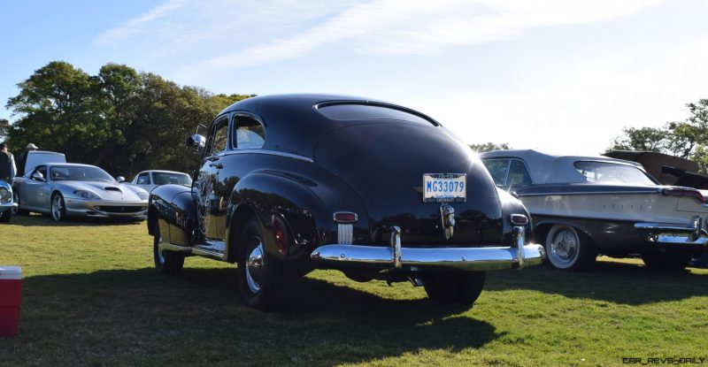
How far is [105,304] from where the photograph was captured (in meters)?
5.30

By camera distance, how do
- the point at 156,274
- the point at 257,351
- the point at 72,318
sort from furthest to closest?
1. the point at 156,274
2. the point at 72,318
3. the point at 257,351

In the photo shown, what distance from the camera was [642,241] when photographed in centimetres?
741

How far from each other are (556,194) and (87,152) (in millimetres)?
47849

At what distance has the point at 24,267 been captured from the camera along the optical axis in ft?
23.6

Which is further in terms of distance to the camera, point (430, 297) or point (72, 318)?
point (430, 297)

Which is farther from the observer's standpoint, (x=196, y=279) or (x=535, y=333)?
(x=196, y=279)

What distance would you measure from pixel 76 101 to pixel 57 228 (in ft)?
142

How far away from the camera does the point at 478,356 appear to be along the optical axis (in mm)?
3945

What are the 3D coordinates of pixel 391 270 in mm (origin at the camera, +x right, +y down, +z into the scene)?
(254, 586, 4457)

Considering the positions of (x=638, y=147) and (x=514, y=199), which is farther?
(x=638, y=147)

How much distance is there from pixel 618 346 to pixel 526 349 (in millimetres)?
645

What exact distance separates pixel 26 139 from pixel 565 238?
4907 centimetres

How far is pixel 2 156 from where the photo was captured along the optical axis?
13.9 metres

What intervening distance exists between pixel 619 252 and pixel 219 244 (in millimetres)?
4848

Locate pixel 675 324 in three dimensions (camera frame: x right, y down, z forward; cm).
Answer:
(245, 108, 502)

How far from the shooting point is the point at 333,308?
17.6 ft

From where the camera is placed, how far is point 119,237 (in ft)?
37.1

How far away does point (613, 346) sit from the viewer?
429cm

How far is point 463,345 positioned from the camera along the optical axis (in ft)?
13.9

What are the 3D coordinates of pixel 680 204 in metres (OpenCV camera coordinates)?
(3.66, 0.24, 7.40)

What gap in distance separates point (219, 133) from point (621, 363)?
438cm

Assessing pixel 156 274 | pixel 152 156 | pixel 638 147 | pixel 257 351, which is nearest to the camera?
pixel 257 351
